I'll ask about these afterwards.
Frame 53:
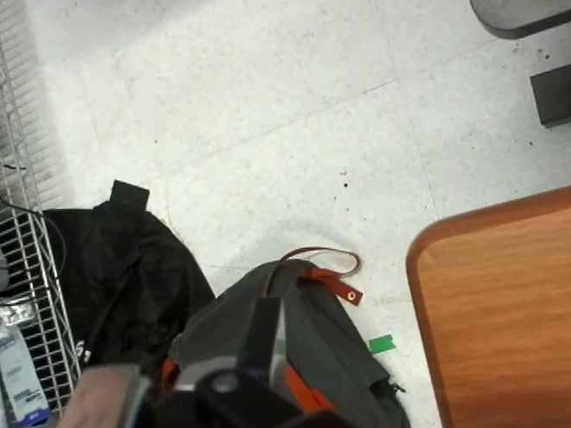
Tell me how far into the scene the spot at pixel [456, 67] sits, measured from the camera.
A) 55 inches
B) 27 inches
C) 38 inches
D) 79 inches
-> C
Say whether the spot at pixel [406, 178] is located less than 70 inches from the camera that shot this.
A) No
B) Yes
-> B
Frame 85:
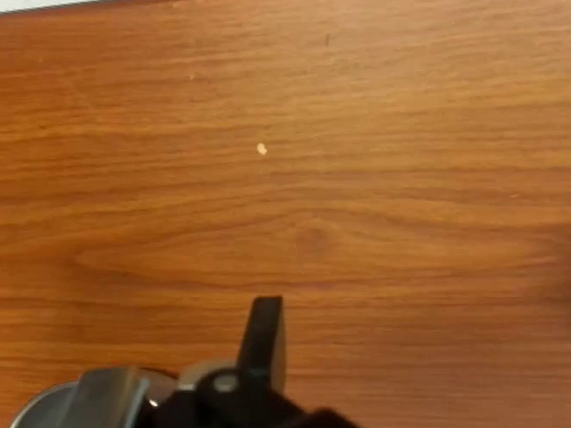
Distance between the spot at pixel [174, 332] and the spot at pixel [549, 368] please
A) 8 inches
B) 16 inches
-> A
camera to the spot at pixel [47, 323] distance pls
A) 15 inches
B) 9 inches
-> A
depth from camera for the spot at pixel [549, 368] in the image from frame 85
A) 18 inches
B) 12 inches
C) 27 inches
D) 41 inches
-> B
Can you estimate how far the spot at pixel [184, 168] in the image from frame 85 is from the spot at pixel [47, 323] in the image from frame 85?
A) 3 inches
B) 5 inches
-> B
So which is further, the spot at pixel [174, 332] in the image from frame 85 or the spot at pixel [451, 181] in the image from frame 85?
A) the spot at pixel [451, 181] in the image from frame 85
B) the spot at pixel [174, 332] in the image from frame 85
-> B
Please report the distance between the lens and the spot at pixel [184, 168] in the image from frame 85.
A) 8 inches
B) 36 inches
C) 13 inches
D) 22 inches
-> C
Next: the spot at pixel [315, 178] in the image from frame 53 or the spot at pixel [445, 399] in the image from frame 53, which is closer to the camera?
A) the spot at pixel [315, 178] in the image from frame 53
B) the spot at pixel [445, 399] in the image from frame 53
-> B
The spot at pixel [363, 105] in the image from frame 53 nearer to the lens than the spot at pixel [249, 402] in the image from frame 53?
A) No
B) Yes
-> A
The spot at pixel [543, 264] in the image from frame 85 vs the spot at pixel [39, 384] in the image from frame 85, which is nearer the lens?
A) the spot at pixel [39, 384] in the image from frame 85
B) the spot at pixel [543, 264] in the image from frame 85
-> B
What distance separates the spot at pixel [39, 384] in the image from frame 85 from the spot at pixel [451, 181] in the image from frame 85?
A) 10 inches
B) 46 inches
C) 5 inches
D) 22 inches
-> A
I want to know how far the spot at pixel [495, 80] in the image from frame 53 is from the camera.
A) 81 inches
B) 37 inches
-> B
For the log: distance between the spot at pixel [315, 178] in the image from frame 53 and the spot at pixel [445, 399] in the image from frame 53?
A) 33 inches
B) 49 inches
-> A
